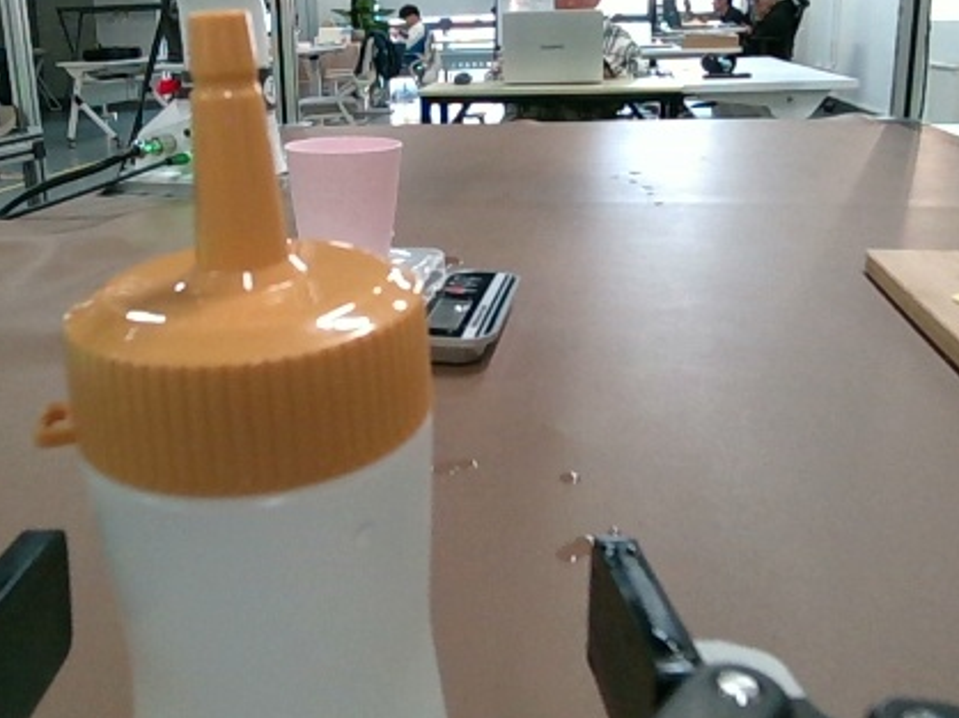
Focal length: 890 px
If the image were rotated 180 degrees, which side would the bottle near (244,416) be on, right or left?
right

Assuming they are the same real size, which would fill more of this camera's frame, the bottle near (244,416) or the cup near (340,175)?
the bottle

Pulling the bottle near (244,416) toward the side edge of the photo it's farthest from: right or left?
right

